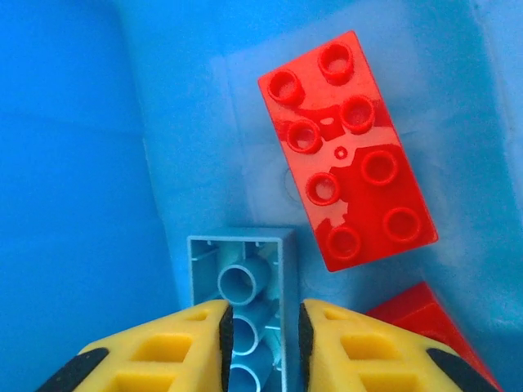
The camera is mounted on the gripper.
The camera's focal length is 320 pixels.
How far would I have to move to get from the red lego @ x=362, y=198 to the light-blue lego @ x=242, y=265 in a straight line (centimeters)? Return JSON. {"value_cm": 4.5}
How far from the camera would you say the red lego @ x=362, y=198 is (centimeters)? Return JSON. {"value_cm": 8.9}
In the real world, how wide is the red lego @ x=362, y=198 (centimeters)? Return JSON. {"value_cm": 3.1}
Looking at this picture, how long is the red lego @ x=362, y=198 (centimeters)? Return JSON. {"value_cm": 6.2}
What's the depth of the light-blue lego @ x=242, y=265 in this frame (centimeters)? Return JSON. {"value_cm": 10.6}
